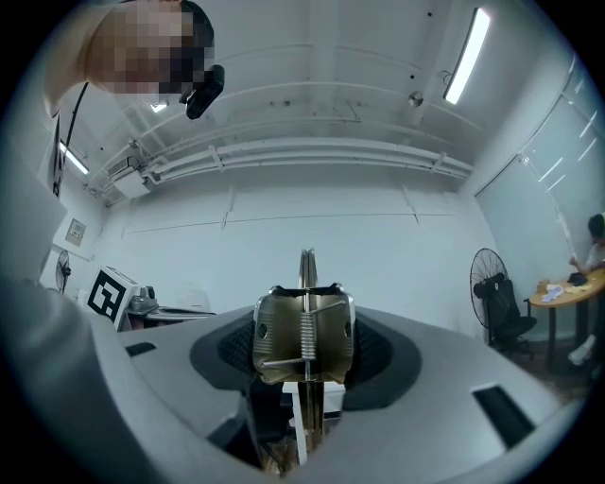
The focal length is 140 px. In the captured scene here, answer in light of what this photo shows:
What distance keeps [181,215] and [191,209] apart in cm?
19.6

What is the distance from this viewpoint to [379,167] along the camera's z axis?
6.964 feet

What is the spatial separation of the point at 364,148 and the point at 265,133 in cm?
171.8

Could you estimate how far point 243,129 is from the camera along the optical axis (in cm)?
173.7

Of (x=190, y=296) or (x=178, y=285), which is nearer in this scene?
(x=190, y=296)

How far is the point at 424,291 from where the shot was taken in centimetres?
127.9

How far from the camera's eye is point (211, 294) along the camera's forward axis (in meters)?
1.38

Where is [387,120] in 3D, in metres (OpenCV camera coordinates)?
(1.494, -2.072, 1.864)

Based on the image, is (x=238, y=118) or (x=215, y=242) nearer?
(x=215, y=242)

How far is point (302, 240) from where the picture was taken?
1602 mm

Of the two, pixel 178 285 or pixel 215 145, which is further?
pixel 215 145

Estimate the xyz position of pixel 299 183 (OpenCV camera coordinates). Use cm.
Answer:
(-4.5, -78.3, 198.4)

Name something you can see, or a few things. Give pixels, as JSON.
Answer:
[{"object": "brass-coloured metal spring clip", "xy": [285, 342]}]

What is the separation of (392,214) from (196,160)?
2.73 metres

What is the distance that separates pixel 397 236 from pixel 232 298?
2.05 m

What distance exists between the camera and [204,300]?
1.32 meters

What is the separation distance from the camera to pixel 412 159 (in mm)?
1536

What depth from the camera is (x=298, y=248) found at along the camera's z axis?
61.73 inches
